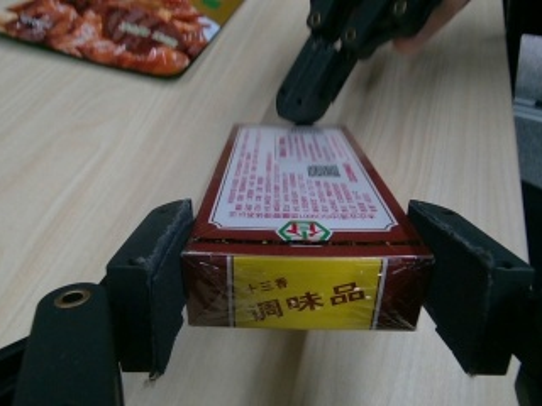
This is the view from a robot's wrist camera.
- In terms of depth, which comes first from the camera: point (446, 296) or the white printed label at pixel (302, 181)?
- Point (446, 296).
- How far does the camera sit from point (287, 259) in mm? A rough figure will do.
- 77 mm.
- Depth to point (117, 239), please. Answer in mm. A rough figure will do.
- 173 mm.
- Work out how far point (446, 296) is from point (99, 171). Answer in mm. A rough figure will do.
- 179 mm.
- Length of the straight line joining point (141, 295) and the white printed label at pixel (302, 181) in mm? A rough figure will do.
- 62 mm.
